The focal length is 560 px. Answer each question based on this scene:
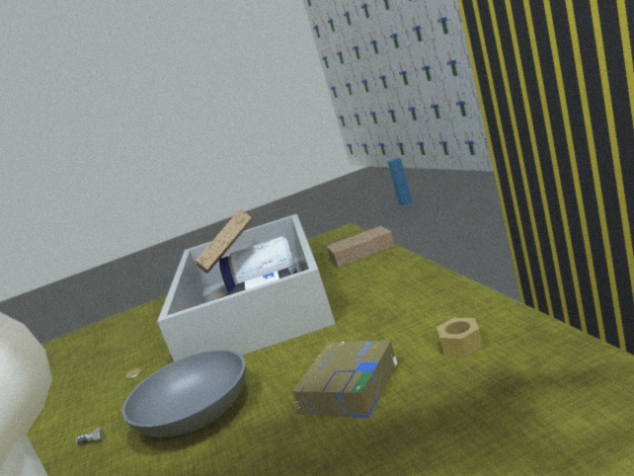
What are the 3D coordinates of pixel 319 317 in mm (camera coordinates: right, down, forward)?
(3, 97, 684)

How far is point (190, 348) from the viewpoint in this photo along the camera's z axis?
675 mm

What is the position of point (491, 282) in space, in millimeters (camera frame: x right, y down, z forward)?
(762, 197, 2454)

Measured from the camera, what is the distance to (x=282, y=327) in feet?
2.24

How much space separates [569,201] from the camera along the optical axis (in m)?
0.99

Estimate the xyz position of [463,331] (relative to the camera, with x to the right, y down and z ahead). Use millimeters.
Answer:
(148, 95, 567)

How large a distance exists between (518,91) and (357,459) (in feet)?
2.56

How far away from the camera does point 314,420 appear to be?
0.52 m

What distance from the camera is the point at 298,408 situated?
0.53 metres

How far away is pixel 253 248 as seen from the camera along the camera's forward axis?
85.1 centimetres

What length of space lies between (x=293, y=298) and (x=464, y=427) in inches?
11.01

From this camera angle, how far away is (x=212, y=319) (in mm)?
668

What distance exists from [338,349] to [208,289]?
427 millimetres

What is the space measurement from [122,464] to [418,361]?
11.94 inches

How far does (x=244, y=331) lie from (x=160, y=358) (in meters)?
0.15

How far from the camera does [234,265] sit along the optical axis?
835mm

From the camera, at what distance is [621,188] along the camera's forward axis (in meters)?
0.86
